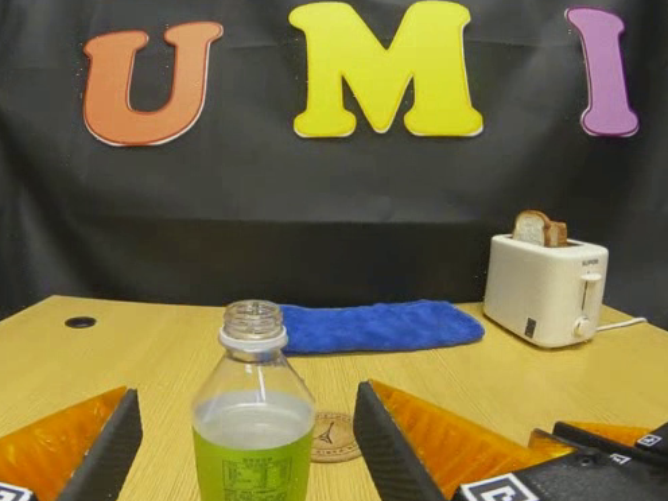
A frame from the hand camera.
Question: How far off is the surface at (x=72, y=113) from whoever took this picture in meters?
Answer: 0.688

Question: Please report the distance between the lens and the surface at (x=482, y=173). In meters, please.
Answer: 0.736

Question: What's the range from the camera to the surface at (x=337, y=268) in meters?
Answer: 0.747

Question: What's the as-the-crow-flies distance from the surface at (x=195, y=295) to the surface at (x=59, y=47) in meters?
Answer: 0.664

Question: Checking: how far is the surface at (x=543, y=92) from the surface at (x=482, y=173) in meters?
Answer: 0.237

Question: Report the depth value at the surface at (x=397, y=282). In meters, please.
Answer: 0.760

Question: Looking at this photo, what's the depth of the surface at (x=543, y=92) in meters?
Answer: 0.722

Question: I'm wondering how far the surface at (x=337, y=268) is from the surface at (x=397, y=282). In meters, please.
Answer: 0.113

